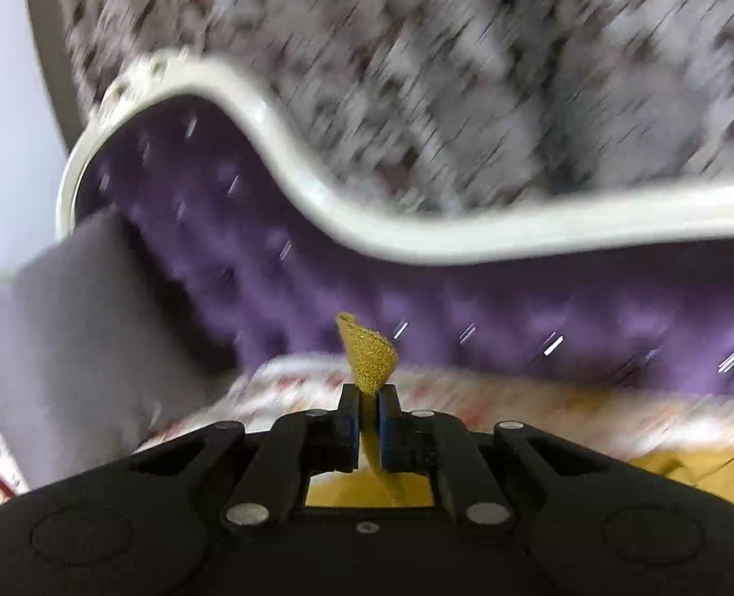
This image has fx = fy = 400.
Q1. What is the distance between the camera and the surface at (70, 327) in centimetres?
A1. The surface at (70, 327) has a depth from the camera of 46.1 centimetres.

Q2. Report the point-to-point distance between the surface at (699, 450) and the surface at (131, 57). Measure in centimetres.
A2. The actual distance between the surface at (699, 450) and the surface at (131, 57) is close to 95.5 centimetres.

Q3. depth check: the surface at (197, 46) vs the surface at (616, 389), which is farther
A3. Of the two, the surface at (197, 46) and the surface at (616, 389), the farther is the surface at (197, 46).

